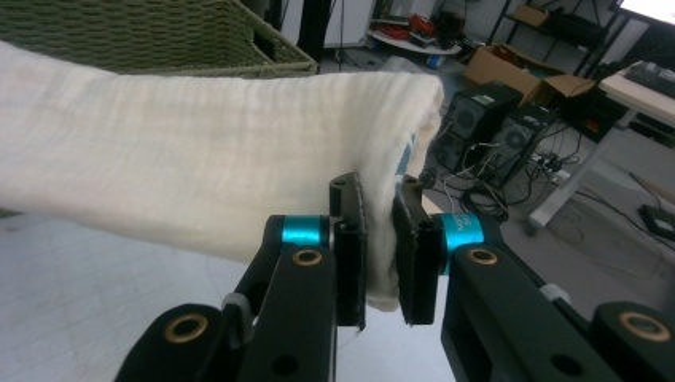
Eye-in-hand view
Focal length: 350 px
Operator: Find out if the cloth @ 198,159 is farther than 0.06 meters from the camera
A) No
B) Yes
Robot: B)
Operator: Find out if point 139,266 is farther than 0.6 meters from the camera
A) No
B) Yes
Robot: A)
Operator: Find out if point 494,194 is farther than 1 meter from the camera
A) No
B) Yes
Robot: B)
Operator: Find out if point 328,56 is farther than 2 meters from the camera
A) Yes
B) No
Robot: A)
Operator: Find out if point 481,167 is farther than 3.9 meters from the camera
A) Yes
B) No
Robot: B)
